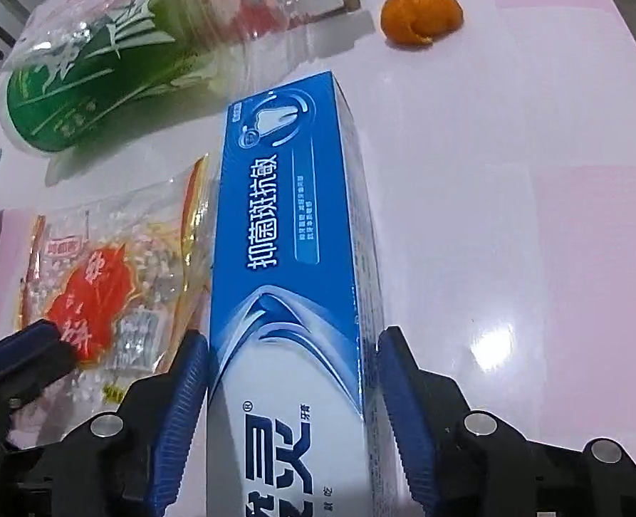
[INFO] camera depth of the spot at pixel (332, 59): 206 mm
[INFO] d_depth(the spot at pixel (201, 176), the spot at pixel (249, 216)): 58 mm
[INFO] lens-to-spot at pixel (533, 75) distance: 163 mm
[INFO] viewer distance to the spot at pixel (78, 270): 205 mm
